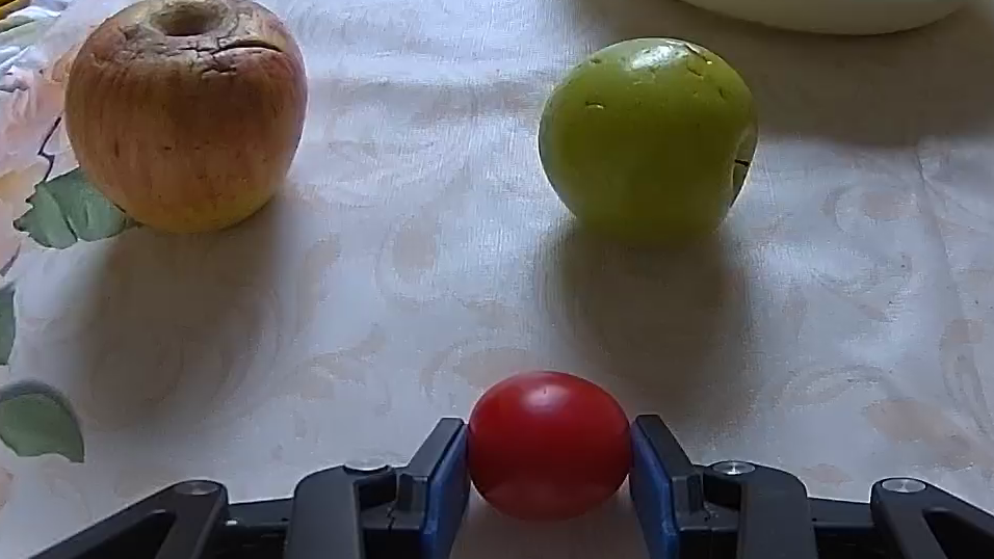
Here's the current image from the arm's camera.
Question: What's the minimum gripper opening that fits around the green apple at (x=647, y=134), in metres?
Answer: My estimate is 0.052 metres.

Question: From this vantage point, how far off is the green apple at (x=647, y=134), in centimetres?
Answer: The green apple at (x=647, y=134) sits about 17.4 centimetres away.

